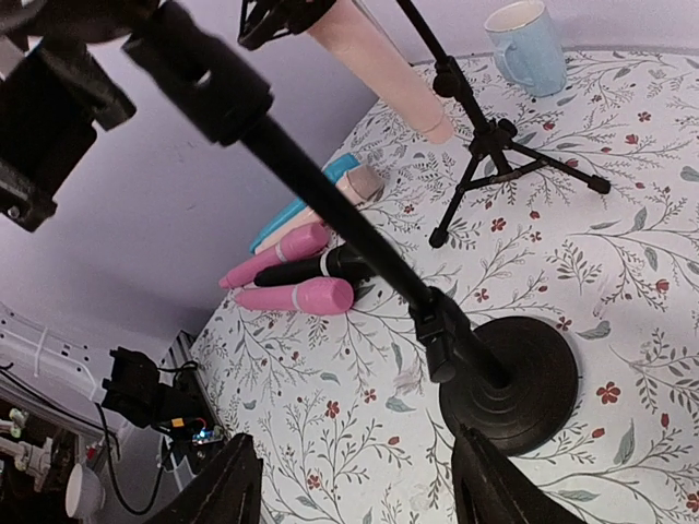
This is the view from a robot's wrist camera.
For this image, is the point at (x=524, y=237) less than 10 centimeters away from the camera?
no
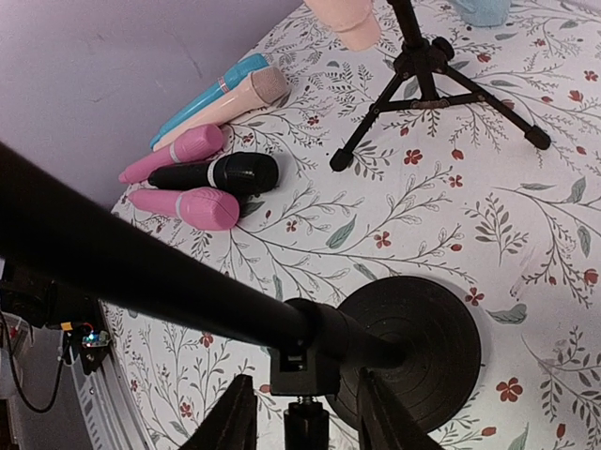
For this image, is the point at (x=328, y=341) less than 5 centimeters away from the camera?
no
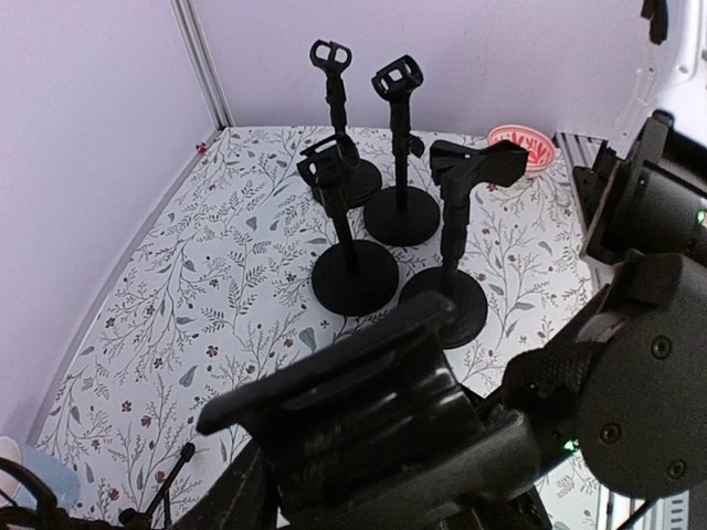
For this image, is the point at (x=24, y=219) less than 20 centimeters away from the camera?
no
